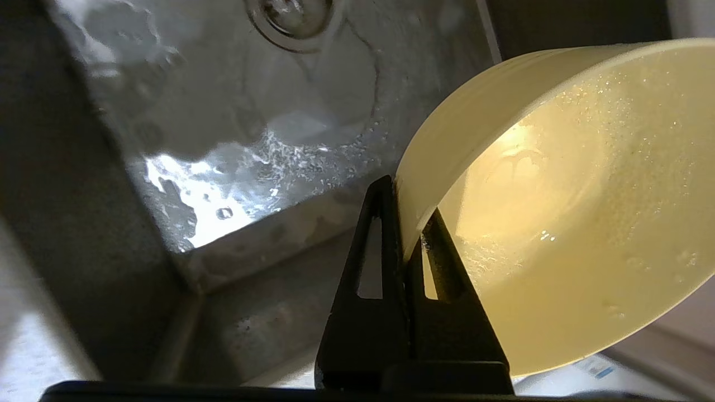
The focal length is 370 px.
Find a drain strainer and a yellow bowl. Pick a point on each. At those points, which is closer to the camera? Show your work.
Drain strainer: at (291, 21), depth ≈ 45.0 cm
Yellow bowl: at (559, 161), depth ≈ 16.0 cm
Depths: 16.0 < 45.0
Answer: yellow bowl
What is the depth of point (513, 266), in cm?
17.5
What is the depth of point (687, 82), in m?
0.114
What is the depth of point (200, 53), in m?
0.419
